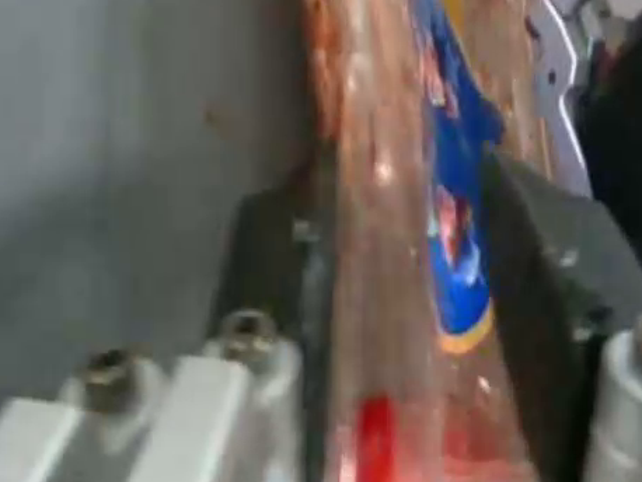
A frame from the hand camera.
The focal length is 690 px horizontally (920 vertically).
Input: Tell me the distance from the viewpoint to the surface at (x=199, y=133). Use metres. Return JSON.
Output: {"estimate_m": 0.151}
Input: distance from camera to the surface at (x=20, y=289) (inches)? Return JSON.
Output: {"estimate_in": 4.6}
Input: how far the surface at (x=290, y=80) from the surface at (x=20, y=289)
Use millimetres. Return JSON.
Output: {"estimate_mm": 84}
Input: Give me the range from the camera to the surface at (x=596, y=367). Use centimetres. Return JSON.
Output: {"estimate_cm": 8.8}
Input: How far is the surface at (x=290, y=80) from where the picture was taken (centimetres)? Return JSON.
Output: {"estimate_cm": 17.9}
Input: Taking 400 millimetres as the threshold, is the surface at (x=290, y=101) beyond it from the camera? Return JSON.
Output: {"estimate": false}
